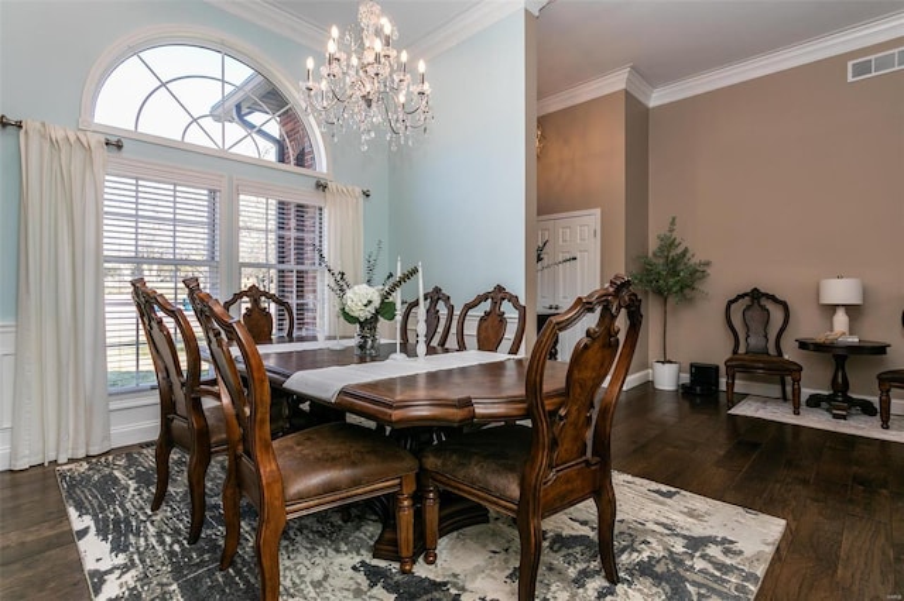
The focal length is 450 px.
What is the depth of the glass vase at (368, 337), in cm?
252.3
